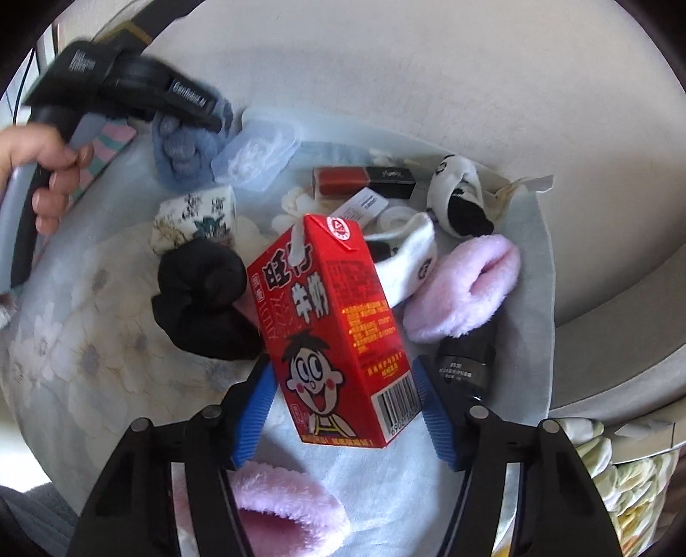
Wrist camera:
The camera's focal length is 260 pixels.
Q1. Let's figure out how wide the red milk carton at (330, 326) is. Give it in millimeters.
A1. 55 millimeters

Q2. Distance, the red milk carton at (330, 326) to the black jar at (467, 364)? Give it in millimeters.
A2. 78 millimeters

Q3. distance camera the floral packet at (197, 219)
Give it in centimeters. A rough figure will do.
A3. 16 centimeters

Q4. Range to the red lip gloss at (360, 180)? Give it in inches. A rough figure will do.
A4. 8 inches

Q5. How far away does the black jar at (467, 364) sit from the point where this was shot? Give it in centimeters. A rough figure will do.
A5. 12 centimeters

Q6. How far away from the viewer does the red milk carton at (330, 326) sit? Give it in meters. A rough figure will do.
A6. 0.09 meters

